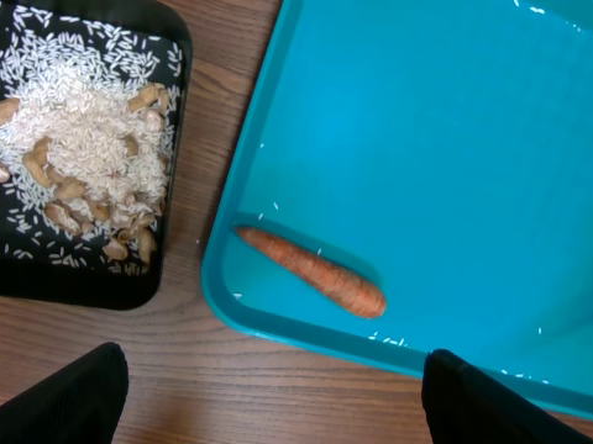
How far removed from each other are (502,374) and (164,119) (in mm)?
343

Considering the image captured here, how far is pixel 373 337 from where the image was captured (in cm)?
32.5

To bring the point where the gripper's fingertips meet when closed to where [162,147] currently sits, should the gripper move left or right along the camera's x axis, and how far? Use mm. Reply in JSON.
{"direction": "left", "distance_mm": 84}

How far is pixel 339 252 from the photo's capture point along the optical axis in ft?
1.002

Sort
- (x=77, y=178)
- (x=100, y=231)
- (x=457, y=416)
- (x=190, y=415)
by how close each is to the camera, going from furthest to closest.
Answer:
(x=190, y=415) > (x=100, y=231) > (x=77, y=178) > (x=457, y=416)

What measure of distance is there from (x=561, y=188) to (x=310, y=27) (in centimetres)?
23.0

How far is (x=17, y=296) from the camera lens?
24.9cm

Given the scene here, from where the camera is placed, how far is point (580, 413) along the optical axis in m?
0.358

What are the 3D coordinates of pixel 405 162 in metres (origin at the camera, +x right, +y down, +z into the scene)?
(0.080, -0.044, 0.299)

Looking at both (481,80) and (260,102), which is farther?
(481,80)

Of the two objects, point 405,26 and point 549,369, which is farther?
point 549,369

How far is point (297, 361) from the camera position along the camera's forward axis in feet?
1.060

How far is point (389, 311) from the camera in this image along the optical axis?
323 millimetres

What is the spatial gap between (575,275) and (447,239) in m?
0.121

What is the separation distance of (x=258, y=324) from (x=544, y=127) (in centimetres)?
26.1

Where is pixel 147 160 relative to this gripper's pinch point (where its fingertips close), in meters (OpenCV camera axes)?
(-0.093, -0.075, 0.167)

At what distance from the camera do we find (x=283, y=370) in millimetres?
323

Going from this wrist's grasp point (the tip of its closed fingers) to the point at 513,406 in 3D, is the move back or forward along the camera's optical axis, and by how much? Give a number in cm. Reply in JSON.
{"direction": "back", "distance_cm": 2.8}

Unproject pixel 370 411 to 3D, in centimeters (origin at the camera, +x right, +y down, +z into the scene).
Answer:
(6.2, 16.2, 34.4)

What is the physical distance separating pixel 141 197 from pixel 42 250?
0.081m

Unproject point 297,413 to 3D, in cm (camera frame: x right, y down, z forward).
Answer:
(0.0, 16.0, 33.3)

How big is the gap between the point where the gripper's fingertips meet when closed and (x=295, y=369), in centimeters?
24.5

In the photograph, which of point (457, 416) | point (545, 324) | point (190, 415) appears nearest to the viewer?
point (457, 416)

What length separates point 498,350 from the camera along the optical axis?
13.65 inches

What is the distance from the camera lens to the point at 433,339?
0.334 m

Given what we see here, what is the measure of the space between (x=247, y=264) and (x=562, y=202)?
0.253 meters
